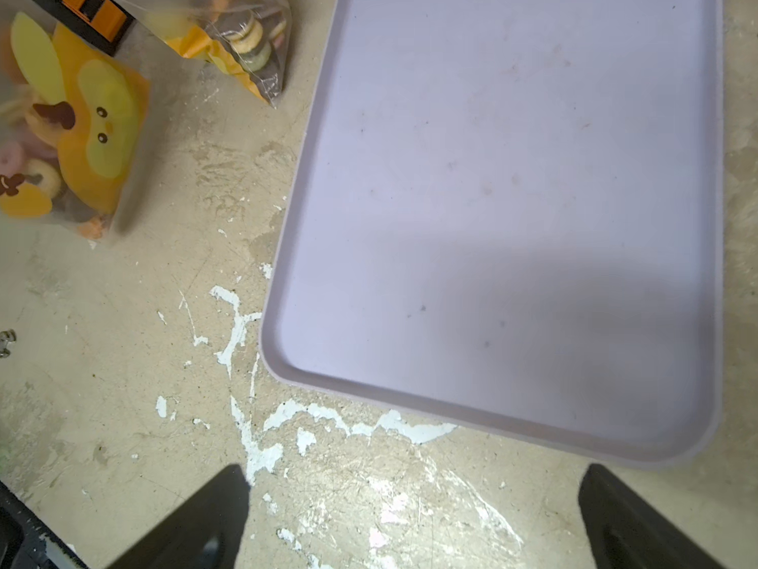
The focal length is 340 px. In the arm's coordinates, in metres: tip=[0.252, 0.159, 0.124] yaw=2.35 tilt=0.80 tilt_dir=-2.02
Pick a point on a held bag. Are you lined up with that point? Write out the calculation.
Held bag: at (74, 134)
Where the gripper would land if lowered vertically: (477, 440)
Offset right in the image ~ -0.317 m
Offset up in the image ~ 0.217 m
Image right, in the arm's axes = (cos(yaw), sin(yaw)) = (cos(2.35), sin(2.35)) = (-0.703, 0.711)
Image up, in the arm's axes = (-sin(yaw), cos(yaw)) = (-0.711, -0.703)
Move = offset right * image right + offset up * image up = -0.317 * (-0.703, 0.711) + 0.217 * (-0.711, -0.703) = (0.069, -0.378) m
New position = tip + move = (0.252, 0.159) + (0.069, -0.378) = (0.321, -0.219) m
Distance to move = sqrt(0.069**2 + (-0.378)**2) = 0.384 m
Lined up (within 0.02 m)? 0.384 >= 0.02, so no
